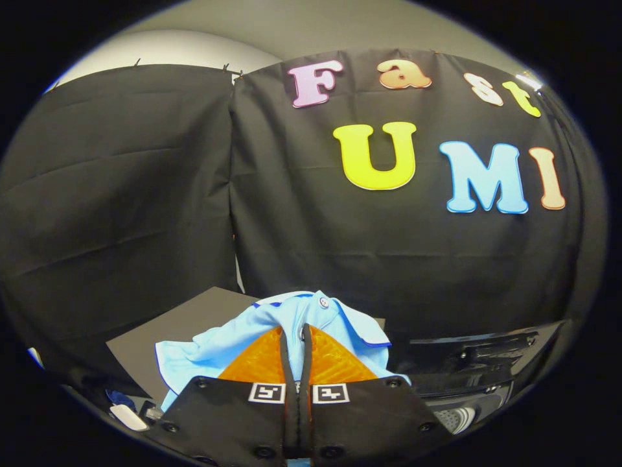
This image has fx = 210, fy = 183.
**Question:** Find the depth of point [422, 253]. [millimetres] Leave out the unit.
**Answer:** 716

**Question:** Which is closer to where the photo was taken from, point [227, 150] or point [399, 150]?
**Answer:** point [399, 150]

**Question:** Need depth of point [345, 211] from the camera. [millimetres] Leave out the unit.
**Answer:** 817

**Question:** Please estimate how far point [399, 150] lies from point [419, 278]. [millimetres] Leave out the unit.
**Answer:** 562

